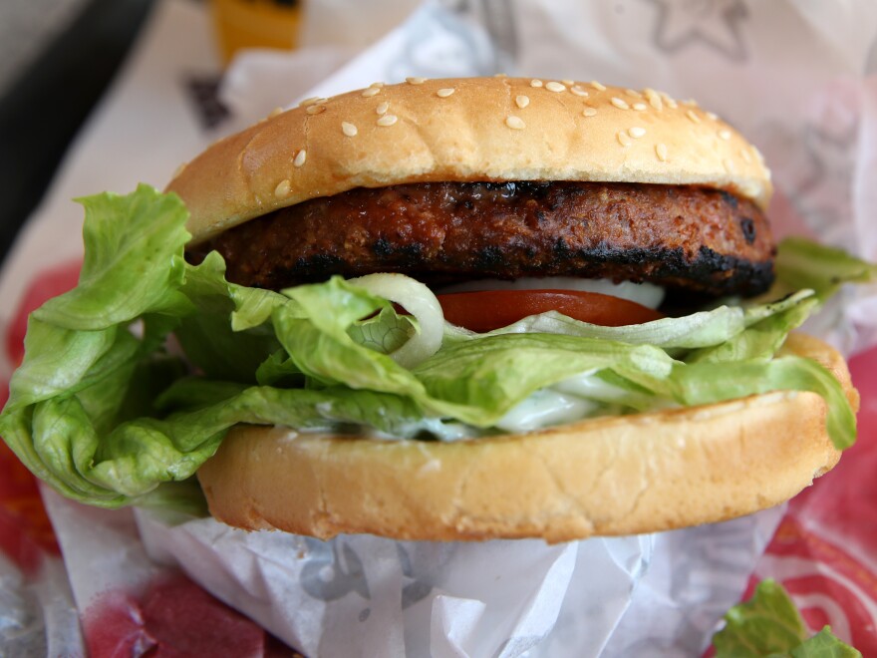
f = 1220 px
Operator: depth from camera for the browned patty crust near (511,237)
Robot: I'd say 8.8 inches.
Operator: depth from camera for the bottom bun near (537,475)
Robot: I'd say 7.9 inches.
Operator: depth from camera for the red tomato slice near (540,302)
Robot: I'd say 9.2 inches.
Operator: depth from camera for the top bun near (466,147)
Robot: I'd say 8.6 inches.
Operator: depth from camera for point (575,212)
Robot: I'd say 8.9 inches.
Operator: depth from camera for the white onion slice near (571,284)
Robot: I'd say 9.4 inches.
